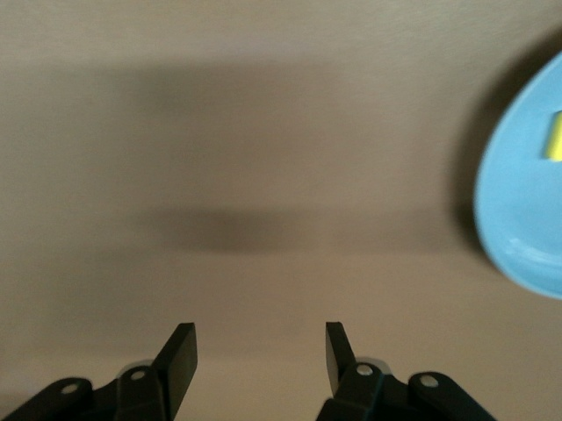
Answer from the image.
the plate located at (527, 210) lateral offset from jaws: right by 19 centimetres
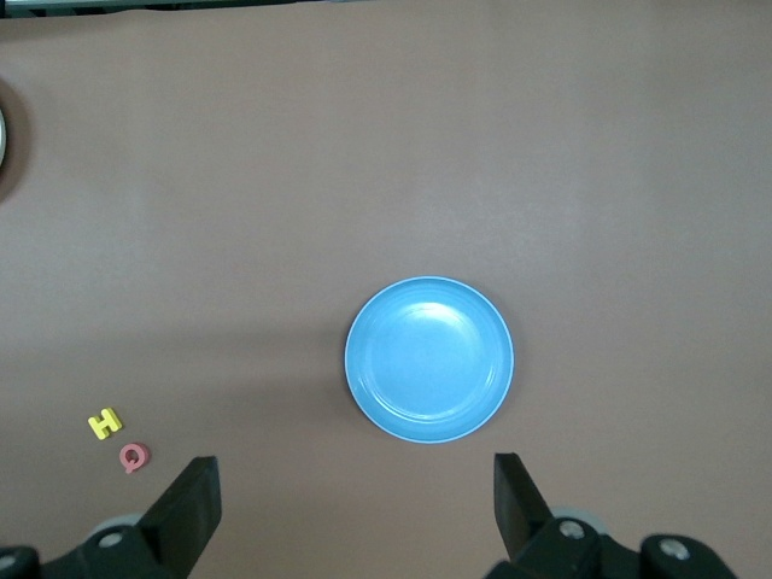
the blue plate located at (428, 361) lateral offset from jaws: right by 6 centimetres
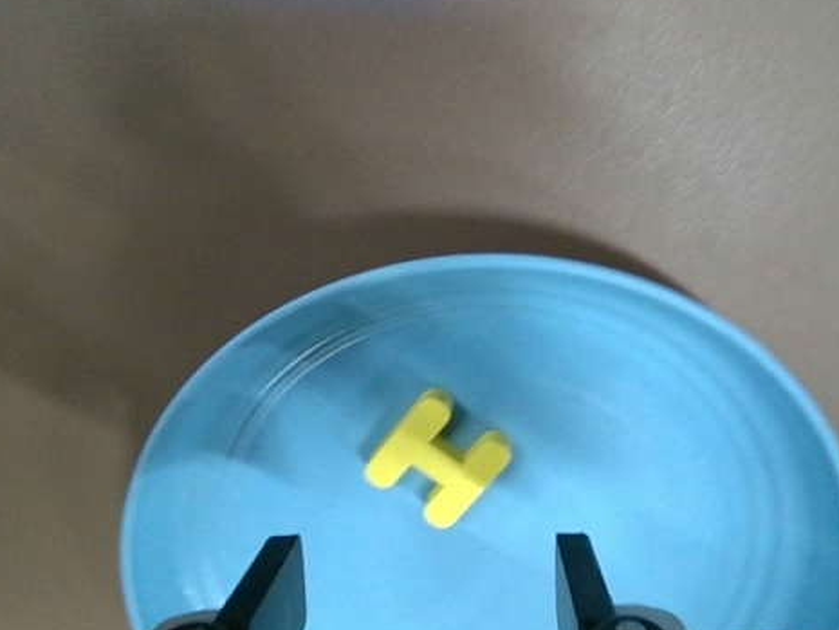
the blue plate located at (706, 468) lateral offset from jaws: right by 8 centimetres
